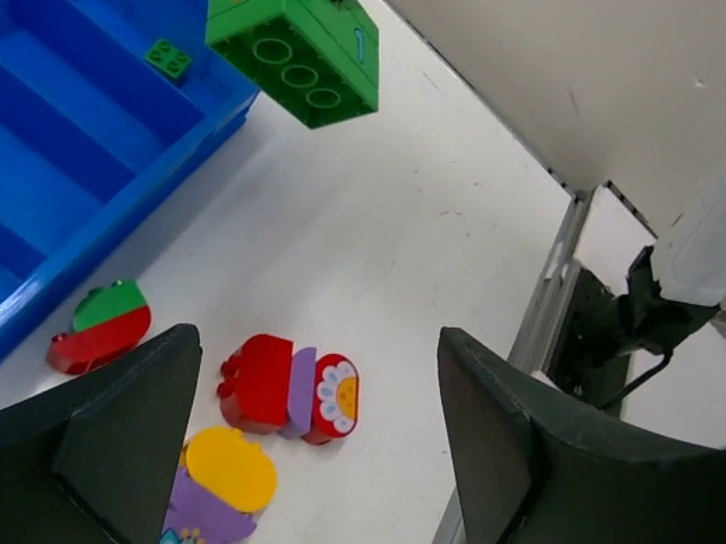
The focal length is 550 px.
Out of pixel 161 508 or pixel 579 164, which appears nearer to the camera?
pixel 161 508

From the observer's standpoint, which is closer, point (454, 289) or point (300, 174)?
point (300, 174)

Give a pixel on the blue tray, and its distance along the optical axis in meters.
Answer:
[0, 175], 0.358 meters

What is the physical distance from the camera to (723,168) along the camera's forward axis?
17.42 inches

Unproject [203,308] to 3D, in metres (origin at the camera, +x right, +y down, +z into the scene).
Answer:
(-0.120, 0.028, 0.404)

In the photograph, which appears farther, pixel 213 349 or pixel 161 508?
pixel 213 349

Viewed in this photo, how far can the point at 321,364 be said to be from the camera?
1.328 ft

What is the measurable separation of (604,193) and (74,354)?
0.769 m

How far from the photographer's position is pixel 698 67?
2.323 ft

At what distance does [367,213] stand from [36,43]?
31.6cm

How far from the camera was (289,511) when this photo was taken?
37.5 centimetres

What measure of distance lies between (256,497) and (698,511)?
12.86 inches

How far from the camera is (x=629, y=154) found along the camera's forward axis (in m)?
0.815

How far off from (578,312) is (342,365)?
0.358 m

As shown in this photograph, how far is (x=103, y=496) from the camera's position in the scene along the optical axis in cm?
8.9

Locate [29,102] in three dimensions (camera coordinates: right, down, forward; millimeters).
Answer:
(-220, -113, 348)

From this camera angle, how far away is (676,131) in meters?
0.766

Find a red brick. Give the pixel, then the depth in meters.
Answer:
(265, 380), 0.373 meters

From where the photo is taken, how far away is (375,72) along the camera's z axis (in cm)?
21.1
